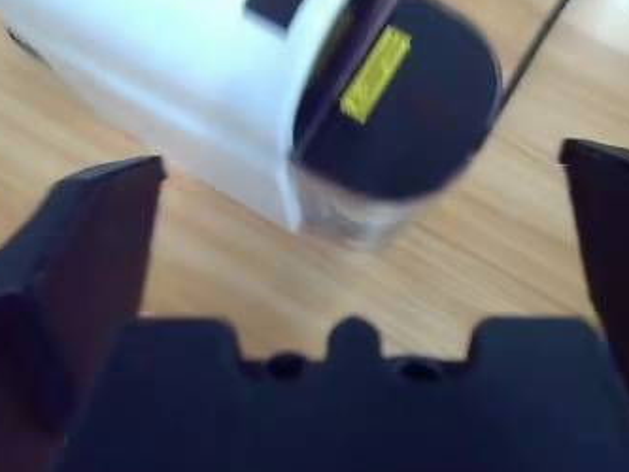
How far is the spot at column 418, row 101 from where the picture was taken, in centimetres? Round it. 24 centimetres, roughly.
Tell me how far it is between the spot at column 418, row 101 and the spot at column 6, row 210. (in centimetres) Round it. Around 31 centimetres, point to point.
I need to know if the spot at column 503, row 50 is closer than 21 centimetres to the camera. Nope.
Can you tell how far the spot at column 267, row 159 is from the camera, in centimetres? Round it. Depth: 25 centimetres.
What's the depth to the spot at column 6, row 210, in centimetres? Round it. 41 centimetres from the camera.
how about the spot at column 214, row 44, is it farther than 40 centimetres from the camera Nope.
